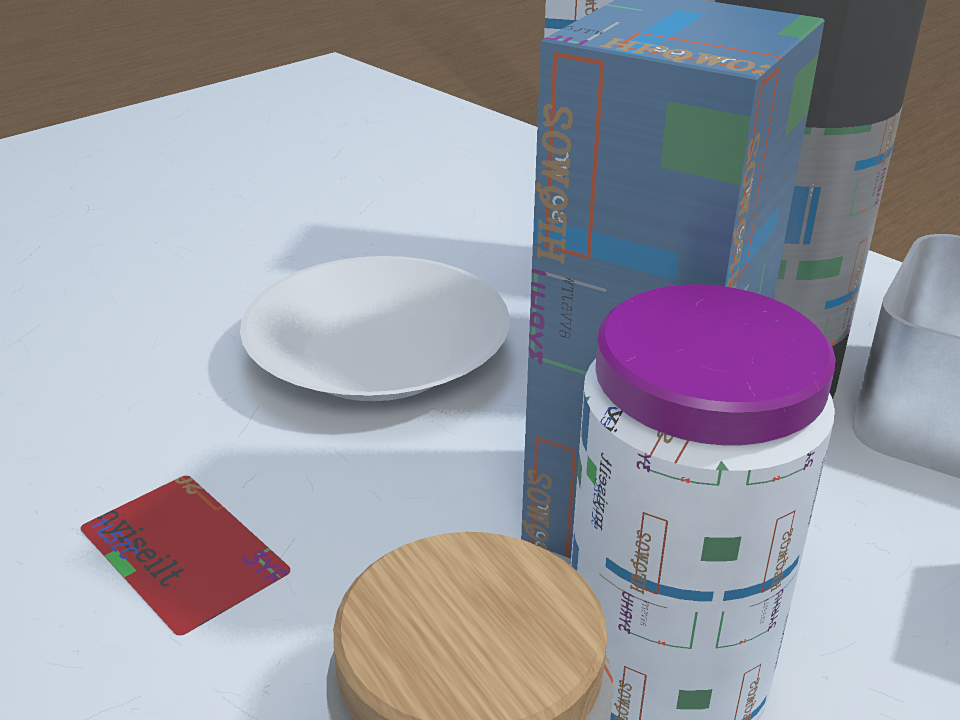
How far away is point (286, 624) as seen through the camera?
0.425m

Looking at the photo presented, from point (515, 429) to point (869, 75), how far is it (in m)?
0.228

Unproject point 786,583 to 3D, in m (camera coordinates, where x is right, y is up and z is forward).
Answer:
(0.098, -0.071, 0.342)

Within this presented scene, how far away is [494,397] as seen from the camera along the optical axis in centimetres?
55.6

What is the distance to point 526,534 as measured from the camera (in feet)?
1.518

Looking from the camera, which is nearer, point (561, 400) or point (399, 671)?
point (399, 671)

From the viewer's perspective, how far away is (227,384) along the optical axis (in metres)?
0.564

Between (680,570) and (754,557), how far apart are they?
2.2 centimetres

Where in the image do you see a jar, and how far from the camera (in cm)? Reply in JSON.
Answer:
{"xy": [699, 493], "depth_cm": 30.7}

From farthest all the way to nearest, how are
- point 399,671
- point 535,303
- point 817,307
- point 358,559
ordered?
point 817,307
point 358,559
point 535,303
point 399,671

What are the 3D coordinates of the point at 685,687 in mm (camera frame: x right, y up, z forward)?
(67, -107, 351)

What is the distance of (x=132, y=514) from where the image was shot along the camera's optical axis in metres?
0.477

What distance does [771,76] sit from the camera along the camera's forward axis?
0.331 m

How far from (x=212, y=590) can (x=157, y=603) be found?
0.022m

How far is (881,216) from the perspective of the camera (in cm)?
247.3

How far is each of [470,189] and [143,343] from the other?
0.277 meters

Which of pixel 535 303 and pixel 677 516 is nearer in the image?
pixel 677 516

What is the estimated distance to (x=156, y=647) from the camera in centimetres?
41.4

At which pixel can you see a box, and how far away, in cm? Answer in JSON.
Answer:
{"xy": [650, 191], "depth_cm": 35.3}
